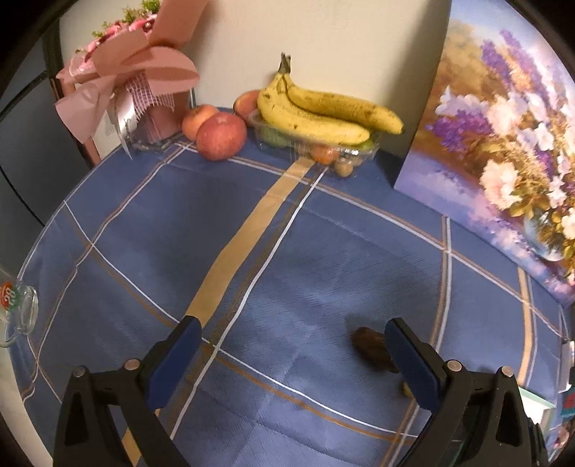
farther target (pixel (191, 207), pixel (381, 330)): pixel (191, 207)
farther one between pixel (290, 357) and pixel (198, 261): pixel (198, 261)
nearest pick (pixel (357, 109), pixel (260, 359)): pixel (260, 359)
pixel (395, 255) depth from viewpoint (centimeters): 23
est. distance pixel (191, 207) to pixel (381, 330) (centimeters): 25
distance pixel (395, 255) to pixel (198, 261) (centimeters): 21
